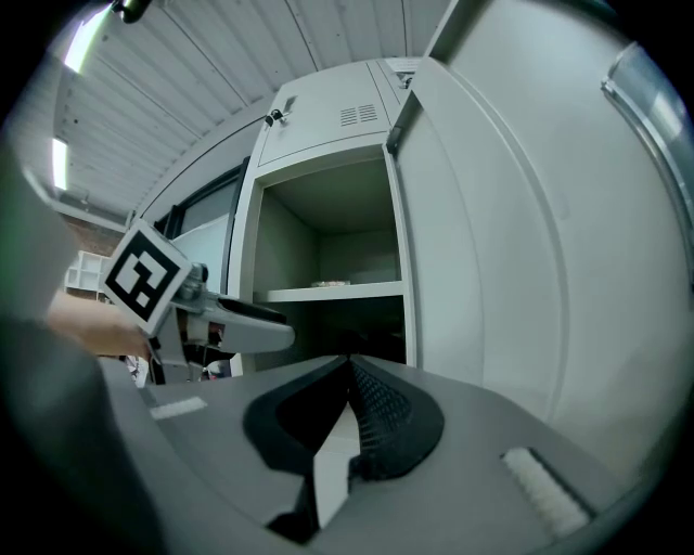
How much more distant from the viewpoint is point (x=257, y=145) than point (x=442, y=172)? A rough figure will do. Don't use digits. Fifteen centimetres.
